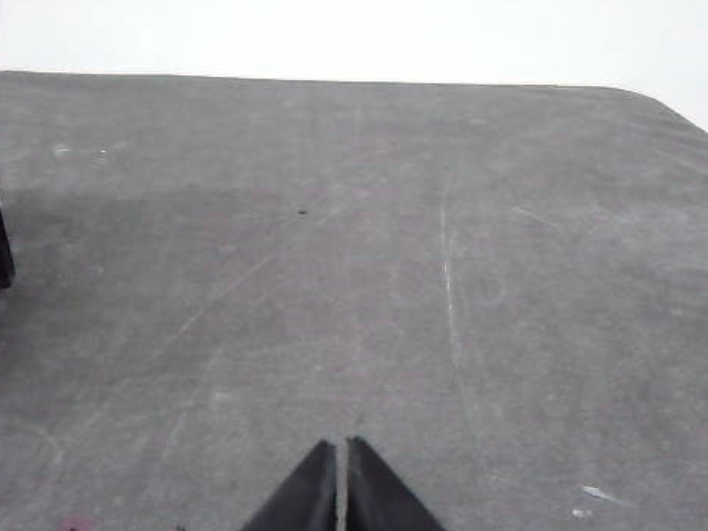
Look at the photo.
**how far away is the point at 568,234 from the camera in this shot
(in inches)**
Around 18.1 in

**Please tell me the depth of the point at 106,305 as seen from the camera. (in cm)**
Around 35.3 cm

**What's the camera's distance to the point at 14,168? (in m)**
Around 0.481 m

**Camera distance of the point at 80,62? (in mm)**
Around 669 mm

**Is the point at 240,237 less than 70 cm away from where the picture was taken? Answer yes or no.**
Yes

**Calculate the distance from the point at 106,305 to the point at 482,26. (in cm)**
Around 49.9 cm

